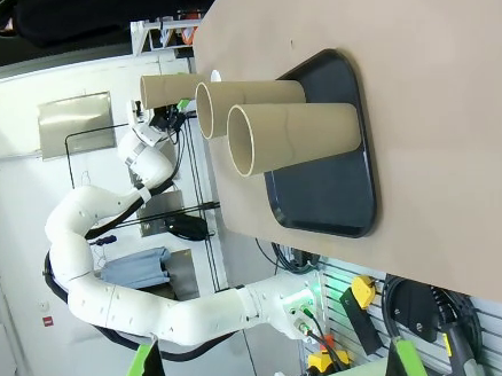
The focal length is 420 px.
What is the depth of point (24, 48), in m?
3.731
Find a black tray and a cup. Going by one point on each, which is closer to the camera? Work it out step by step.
Black tray: at (324, 196), depth ≈ 64.8 cm
Cup: at (273, 136), depth ≈ 45.8 cm
Comparison: 45.8 < 64.8
Answer: cup
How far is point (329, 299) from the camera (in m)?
1.008
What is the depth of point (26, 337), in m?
3.843
